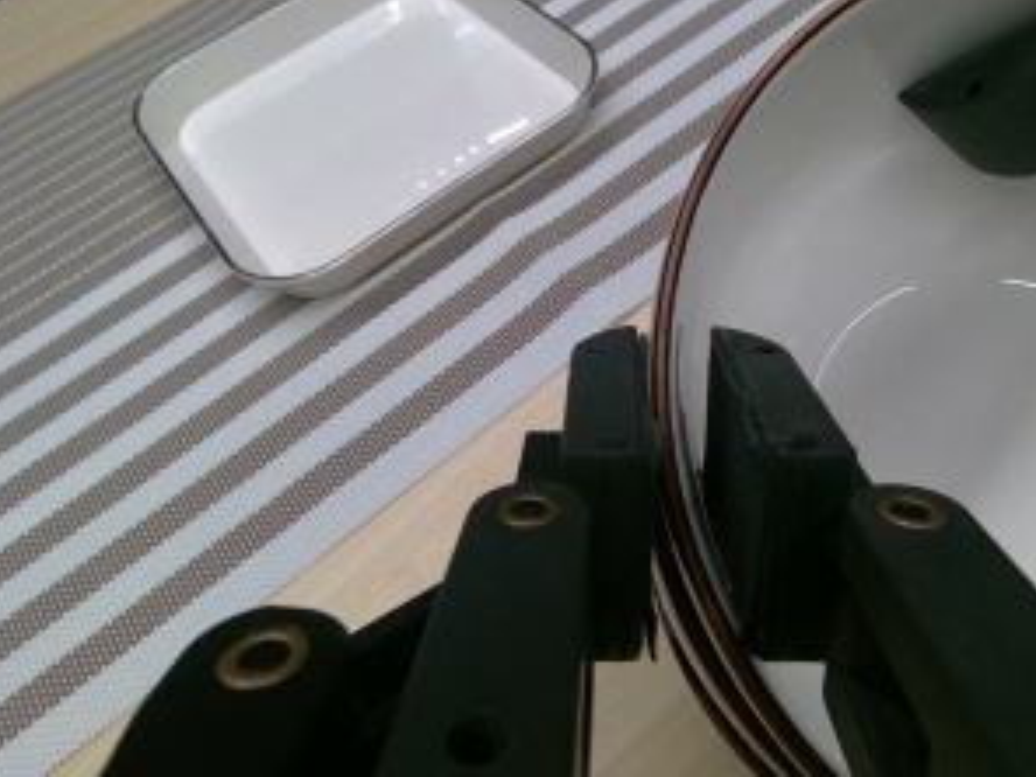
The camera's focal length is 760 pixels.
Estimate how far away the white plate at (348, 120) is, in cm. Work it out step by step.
Actual span ≈ 15.1 cm
Opposite edges: (200, 215), (526, 4)
Apparent span = √((526 − 200)² + (215 − 4)²) = 388 px
Depth = focal length × actual span ÷ apparent span = 760 × 15.1 ÷ 388 = 29.6 cm
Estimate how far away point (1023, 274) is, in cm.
15.5
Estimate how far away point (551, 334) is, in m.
0.241
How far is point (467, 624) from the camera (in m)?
0.057
